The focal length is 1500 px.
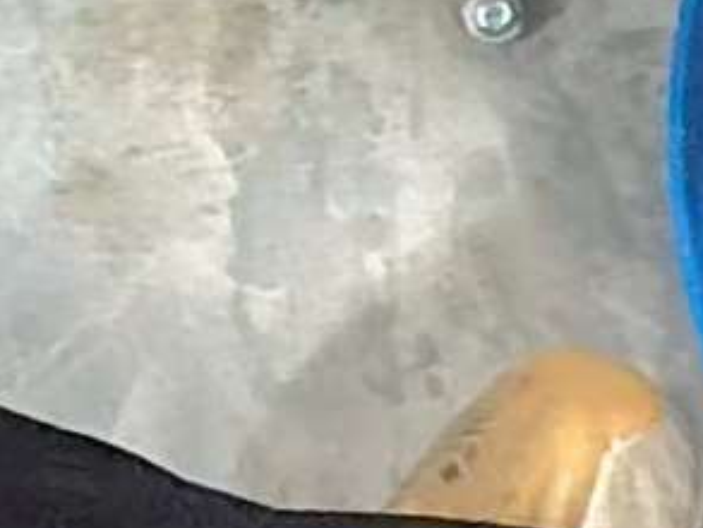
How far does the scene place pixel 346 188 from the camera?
1.168 feet

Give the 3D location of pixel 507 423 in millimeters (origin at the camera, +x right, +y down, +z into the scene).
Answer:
(30, 31, 292)

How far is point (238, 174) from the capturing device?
357 millimetres

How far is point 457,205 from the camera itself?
0.354 meters

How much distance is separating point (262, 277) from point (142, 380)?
0.122ft

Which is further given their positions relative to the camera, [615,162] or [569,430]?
[615,162]

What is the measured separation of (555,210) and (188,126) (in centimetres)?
8.9

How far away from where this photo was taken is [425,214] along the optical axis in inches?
13.98

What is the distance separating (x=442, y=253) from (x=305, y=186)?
0.036m

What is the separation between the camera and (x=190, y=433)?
36.9 centimetres

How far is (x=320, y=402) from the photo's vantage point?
0.366 meters

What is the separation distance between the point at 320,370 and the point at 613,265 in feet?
0.245

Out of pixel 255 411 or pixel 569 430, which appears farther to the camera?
pixel 255 411

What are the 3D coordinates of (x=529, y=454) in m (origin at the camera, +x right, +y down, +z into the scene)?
(0.033, 0.036, 0.282)

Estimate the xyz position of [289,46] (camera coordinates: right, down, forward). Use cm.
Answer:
(-1.5, -5.1, 35.1)

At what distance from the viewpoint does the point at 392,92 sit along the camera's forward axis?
13.82 inches

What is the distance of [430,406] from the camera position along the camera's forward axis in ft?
1.189

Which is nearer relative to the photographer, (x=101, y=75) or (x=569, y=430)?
(x=569, y=430)

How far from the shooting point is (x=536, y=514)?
0.276 m

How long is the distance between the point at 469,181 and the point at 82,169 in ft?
0.298
